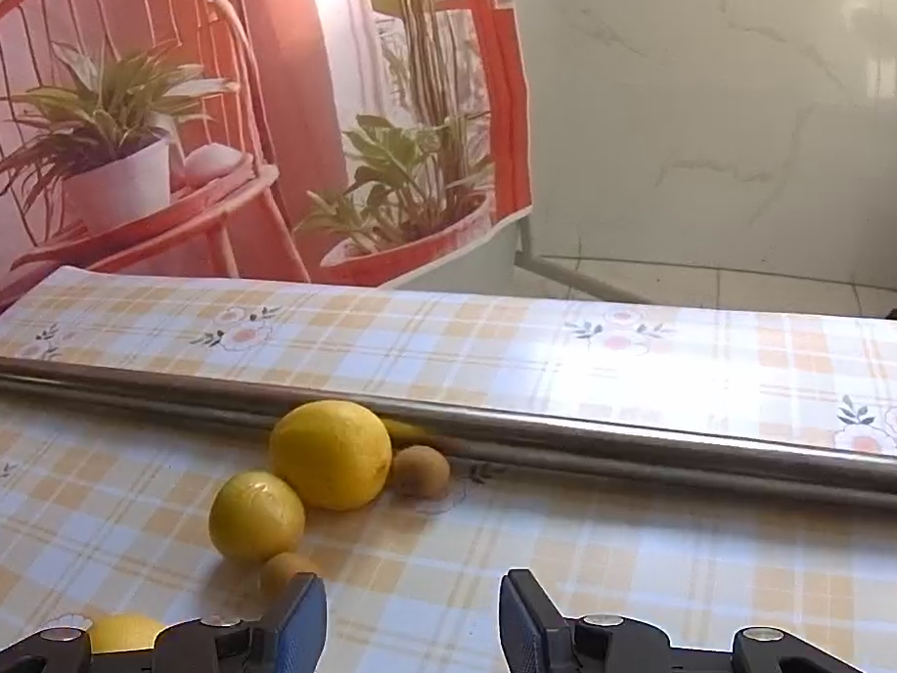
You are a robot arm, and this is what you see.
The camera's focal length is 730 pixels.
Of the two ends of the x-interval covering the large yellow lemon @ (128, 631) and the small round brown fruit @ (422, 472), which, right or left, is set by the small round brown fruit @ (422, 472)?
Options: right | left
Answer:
right
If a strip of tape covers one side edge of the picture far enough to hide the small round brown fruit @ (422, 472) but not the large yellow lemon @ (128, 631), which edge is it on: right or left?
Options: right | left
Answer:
right
